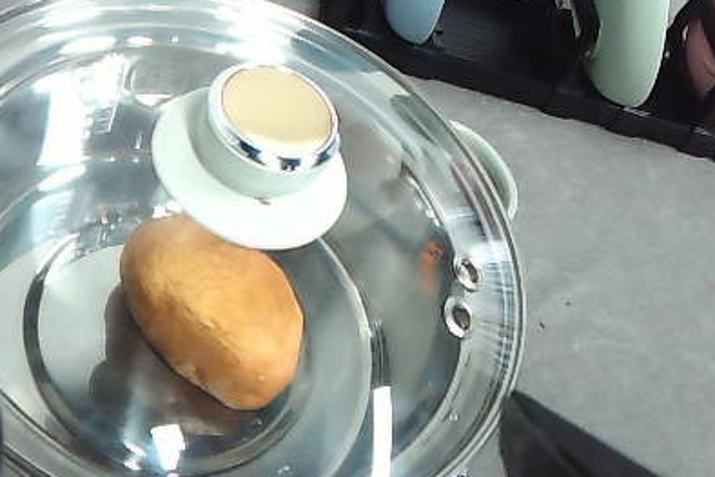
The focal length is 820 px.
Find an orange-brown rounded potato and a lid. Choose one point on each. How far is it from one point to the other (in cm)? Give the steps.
Orange-brown rounded potato: pixel (213, 303), depth ≈ 33.3 cm
Lid: pixel (19, 176), depth ≈ 35.9 cm
Gap across the image ≈ 10.1 cm
Depth gap = 35.9 - 33.3 = 2.6 cm
Total distance = √(gap across the image² + depth gap²) = √(10.1² + 2.6²) = 10.4 cm
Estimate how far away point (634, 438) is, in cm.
49.0
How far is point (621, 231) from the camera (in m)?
0.597
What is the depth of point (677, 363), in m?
0.537
